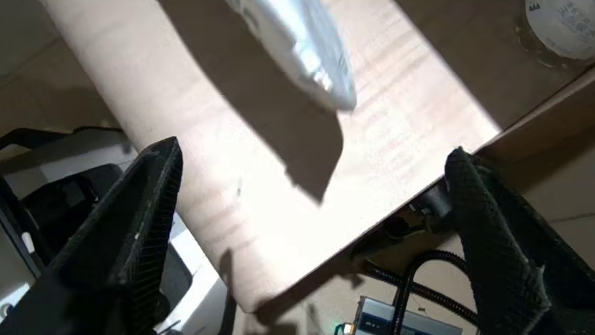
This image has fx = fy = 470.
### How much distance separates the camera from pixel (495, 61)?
The camera is 33.7 centimetres from pixel (495, 61).

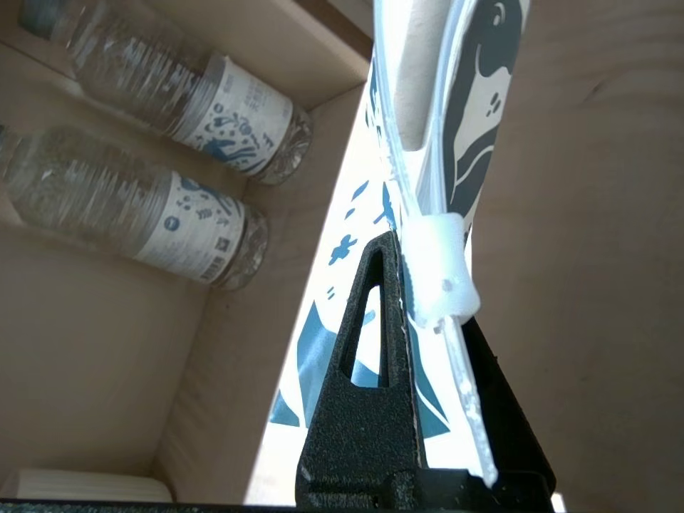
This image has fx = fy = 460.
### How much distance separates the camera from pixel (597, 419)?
The camera is 14.4 centimetres from pixel (597, 419).

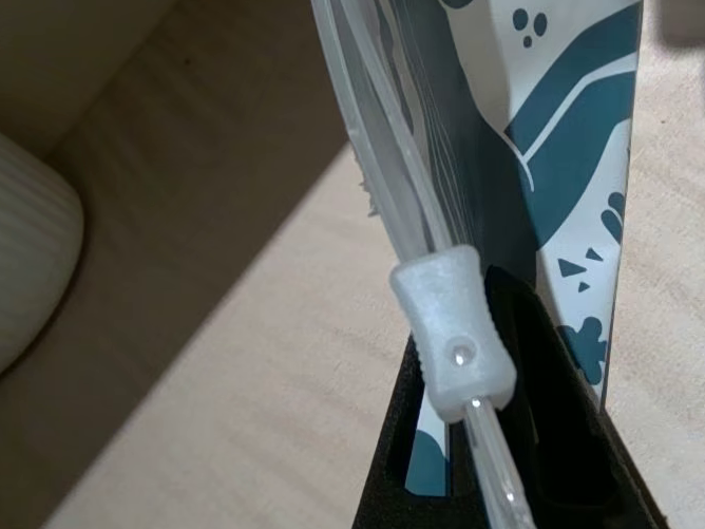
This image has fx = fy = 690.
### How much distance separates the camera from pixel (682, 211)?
The camera is 12.9 centimetres from pixel (682, 211).

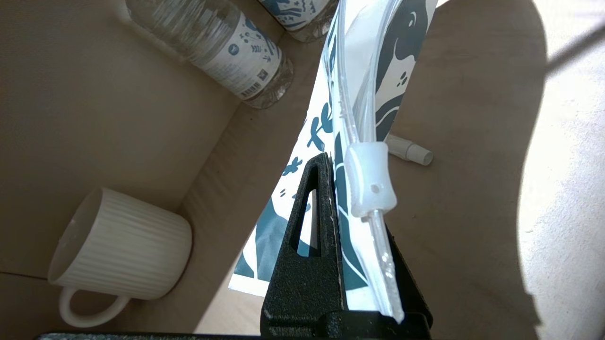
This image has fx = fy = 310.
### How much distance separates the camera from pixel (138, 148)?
The camera is 33.4 centimetres from pixel (138, 148).

